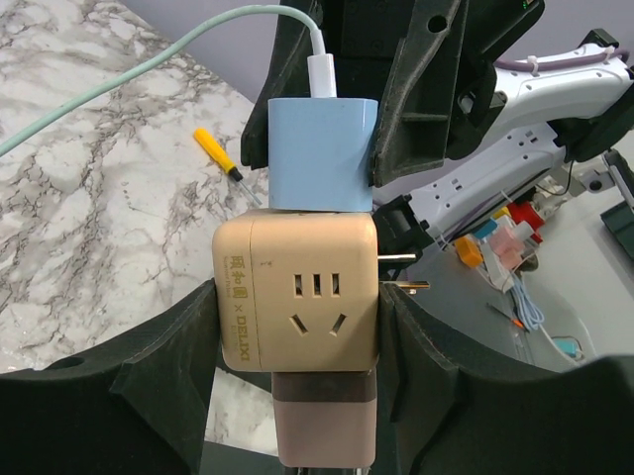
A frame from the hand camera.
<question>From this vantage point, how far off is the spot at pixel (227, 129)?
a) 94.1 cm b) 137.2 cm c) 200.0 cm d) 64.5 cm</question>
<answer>d)</answer>
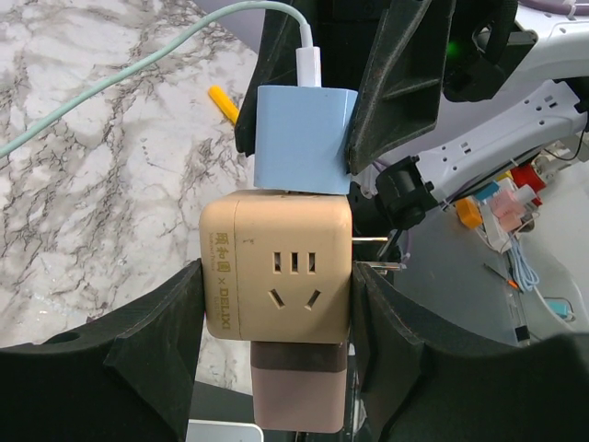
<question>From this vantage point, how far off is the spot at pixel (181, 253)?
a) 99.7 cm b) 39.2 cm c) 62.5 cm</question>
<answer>b)</answer>
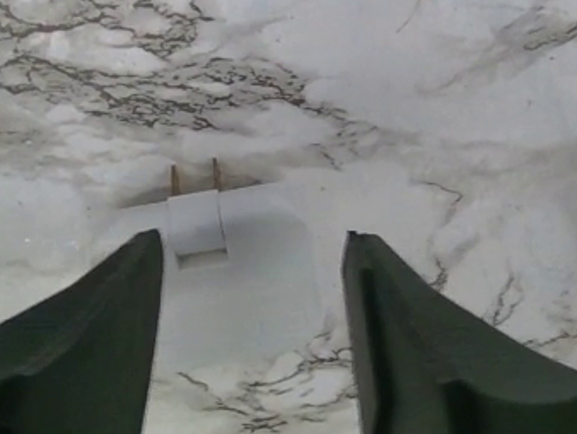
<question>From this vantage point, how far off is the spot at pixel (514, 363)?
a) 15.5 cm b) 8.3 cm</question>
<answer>b)</answer>
